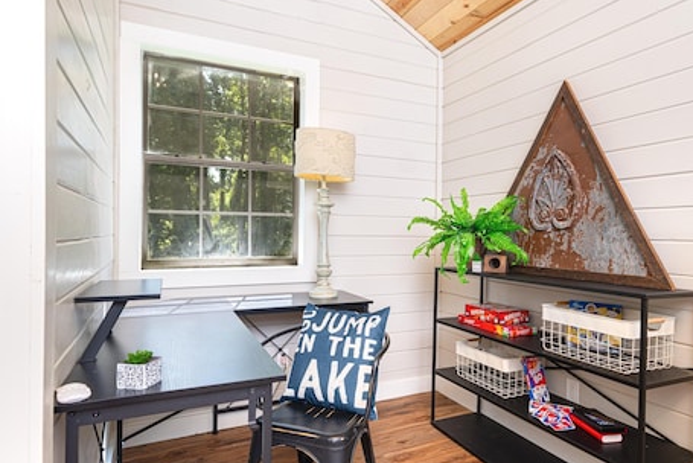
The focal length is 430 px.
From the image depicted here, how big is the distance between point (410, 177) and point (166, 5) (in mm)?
1860

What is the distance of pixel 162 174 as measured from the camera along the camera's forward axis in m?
2.68

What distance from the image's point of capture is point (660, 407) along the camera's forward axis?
1739 mm

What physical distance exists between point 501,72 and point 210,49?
5.91 ft

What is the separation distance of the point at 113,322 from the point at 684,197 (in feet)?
7.21

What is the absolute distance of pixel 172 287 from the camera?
2.61m

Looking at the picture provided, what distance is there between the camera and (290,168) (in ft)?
9.58

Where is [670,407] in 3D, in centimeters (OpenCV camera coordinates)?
(139, 75, 169)

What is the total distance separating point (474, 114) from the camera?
2890mm

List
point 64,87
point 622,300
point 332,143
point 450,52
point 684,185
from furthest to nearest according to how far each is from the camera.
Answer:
1. point 450,52
2. point 332,143
3. point 622,300
4. point 684,185
5. point 64,87

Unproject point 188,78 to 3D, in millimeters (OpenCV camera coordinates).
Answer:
(-951, -938, 2713)

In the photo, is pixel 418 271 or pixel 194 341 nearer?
pixel 194 341

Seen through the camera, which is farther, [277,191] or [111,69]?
[277,191]

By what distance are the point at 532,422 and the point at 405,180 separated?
71.6 inches

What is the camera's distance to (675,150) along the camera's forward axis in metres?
1.66

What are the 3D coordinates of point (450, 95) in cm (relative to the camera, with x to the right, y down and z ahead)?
(80, -104, 316)

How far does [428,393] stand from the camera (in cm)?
317

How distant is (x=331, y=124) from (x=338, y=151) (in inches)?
18.8

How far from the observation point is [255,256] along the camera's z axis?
9.38 ft

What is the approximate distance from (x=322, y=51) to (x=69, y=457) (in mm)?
2583

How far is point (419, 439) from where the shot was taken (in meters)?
2.48

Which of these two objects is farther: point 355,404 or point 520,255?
point 520,255

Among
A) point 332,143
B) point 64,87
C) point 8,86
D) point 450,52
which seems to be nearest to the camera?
point 8,86
